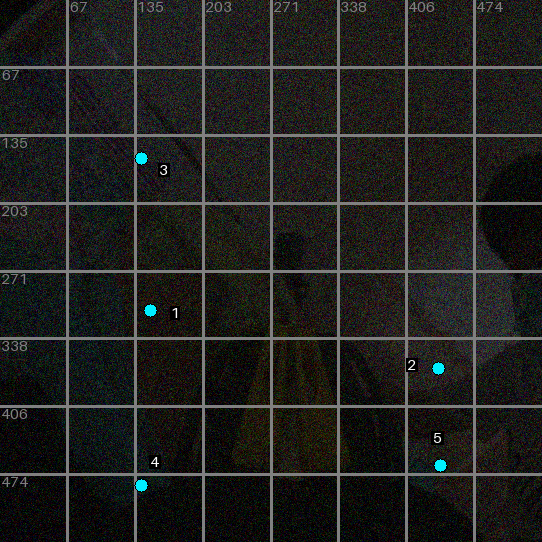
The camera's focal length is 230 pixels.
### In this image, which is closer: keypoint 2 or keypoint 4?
Going with keypoint 4.

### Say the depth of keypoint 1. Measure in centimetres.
That's 63 centimetres.

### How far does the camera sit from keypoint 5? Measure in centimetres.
It's 84 centimetres away.

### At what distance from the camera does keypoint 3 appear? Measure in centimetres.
About 106 centimetres from the camera.

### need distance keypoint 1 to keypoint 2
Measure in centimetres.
approx 179 centimetres

